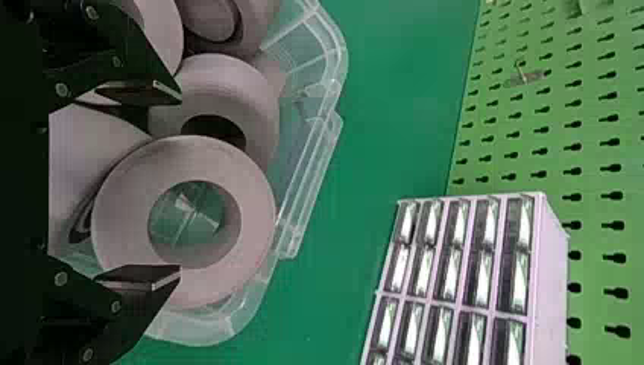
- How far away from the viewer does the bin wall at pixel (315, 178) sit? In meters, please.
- It's 0.271 m away.
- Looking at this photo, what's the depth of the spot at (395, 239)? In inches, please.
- That's 21.0 in.
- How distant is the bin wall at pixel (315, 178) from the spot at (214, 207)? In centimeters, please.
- Straight line: 10.8 cm.
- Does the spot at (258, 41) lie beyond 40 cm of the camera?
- no
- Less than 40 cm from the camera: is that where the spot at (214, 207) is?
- yes
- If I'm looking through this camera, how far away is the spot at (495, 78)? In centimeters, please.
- The depth is 76.7 cm.
